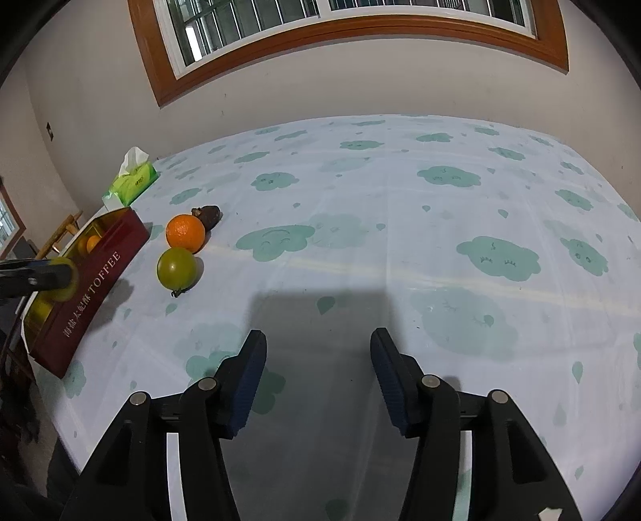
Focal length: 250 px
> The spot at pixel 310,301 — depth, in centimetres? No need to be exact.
15 centimetres.
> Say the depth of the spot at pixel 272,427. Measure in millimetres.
104 millimetres.
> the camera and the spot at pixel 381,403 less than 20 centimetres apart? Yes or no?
Yes.
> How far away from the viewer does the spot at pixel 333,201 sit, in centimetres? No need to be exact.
23 centimetres.
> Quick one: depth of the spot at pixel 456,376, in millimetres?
102 millimetres.
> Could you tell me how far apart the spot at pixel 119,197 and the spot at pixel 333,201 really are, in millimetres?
492 millimetres.
